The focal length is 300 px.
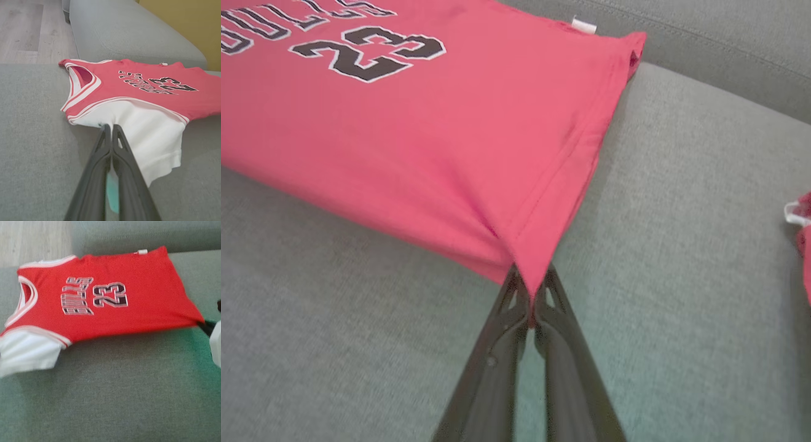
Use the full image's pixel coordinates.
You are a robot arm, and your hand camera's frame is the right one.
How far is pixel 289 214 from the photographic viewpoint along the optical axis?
180 millimetres

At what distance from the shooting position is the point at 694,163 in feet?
0.682

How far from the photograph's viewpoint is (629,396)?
0.138 m

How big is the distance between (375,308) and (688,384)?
6.44 inches

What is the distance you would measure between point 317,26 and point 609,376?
1.036 feet

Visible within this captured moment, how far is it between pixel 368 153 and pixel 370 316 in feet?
0.272

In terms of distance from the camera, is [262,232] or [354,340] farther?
[262,232]

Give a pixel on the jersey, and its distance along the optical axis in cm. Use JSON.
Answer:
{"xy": [380, 122], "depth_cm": 17.2}

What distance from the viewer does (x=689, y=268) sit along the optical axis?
0.551 feet

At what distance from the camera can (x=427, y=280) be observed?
0.161m

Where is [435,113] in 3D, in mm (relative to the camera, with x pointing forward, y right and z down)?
(181, -46, -62)

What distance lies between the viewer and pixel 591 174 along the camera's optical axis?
179 millimetres

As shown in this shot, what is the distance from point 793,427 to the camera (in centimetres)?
13.1

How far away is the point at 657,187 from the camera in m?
0.195

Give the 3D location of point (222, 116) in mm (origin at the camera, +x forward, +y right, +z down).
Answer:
(170, -162, -58)

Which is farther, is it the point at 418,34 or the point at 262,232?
the point at 418,34

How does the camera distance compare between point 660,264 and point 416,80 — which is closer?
point 660,264

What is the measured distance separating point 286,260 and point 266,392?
67 mm
